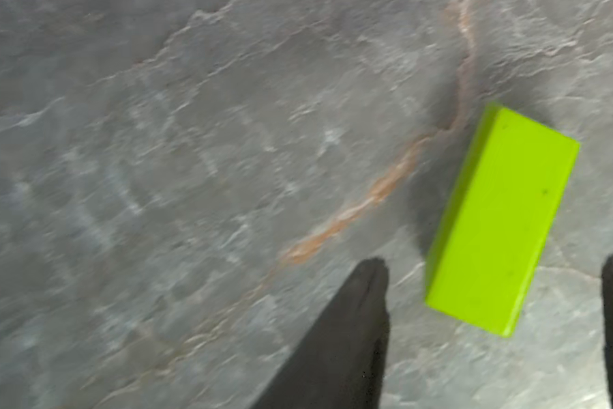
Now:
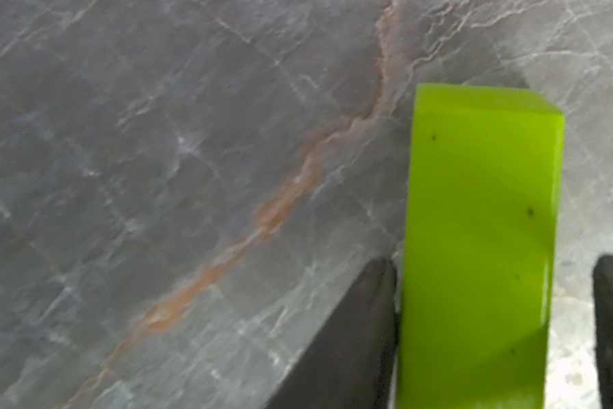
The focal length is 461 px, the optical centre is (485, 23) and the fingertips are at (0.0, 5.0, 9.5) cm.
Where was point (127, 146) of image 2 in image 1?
[294, 133]
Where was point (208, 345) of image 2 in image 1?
[329, 275]
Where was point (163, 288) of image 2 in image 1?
[304, 232]
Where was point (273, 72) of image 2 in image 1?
[391, 93]
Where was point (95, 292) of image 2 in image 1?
[261, 230]
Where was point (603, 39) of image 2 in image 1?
[604, 91]
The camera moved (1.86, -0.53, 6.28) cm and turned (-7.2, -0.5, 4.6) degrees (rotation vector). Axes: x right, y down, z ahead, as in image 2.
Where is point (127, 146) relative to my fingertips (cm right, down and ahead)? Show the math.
Same point in image 1: (294, 133)
Lens distortion: small
With the camera's turn undone = (294, 133) rotated by (7.2, 0.5, -4.6) degrees = (310, 87)
Disparity in x = 310 - 127 = 183 px
Pixels from centre = 310 - 485 = -175 px
Depth = (focal length × move right - pixels from centre × move ahead) / disparity = (461 × 1.86 - (-175) × 6.28) / 183 = (857.46 - (-1099)) / 183 = 1956.46 / 183 = 10.7 cm
Right of the camera ≈ -8.4 cm
Down from the camera ≈ 2.7 cm
Offset = (right, down, depth) - fingertips = (-8.4, 2.7, 10.7) - (0.0, 5.0, 9.5) = (-8.4, -2.3, 1.2) cm
If I closed now, would that point be between the fingertips? no
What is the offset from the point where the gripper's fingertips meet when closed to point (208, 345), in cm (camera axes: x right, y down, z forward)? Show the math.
Same point in image 1: (329, 275)
Lens distortion: small
With the camera's turn undone = (329, 275) rotated by (7.2, 0.5, -4.6) degrees = (360, 214)
Disparity in x = 360 - 208 = 152 px
Pixels from centre = 360 - 485 = -125 px
Depth = (focal length × move right - pixels from centre × move ahead) / disparity = (461 × 1.86 - (-125) × 6.28) / 152 = (857.46 - (-785)) / 152 = 1642.46 / 152 = 10.8 cm
Right of the camera ≈ -6.5 cm
Down from the camera ≈ 7.1 cm
Offset = (right, down, depth) - fingertips = (-6.5, 7.1, 10.8) - (0.0, 5.0, 9.5) = (-6.5, 2.1, 1.3) cm
If I closed now, would that point be between the fingertips? no
